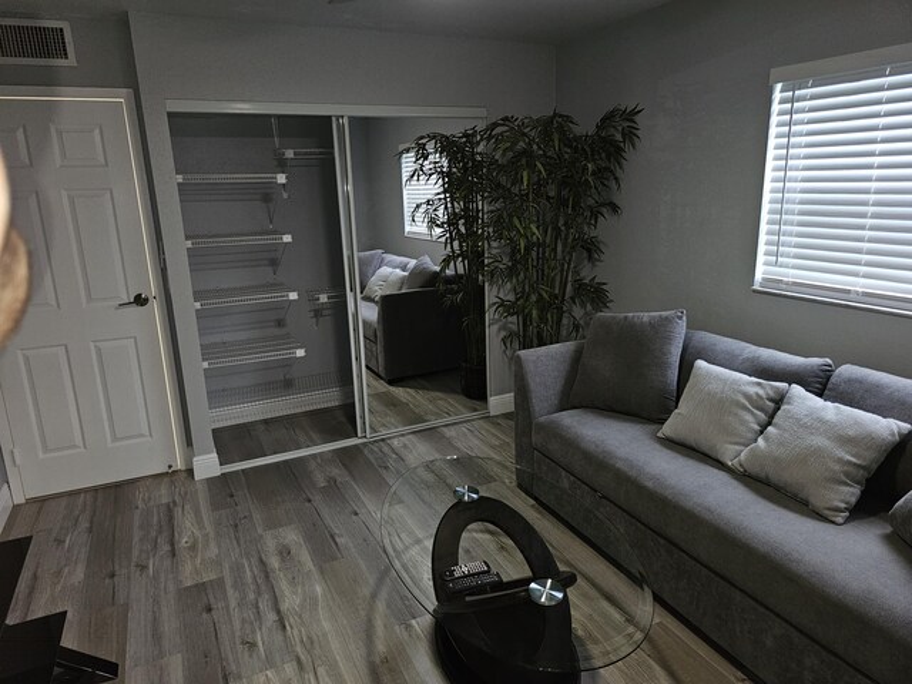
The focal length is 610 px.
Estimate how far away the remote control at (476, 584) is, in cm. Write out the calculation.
Edge pixels: (446, 589), (501, 580)
True size across the view ≈ 17.4 cm
Apparent size = √((501 - 446)² + (589 - 580)²) = 56 px
Distance from the camera = focal length × true size / apparent size = 610 × 17.4 / 56 = 189.5 cm
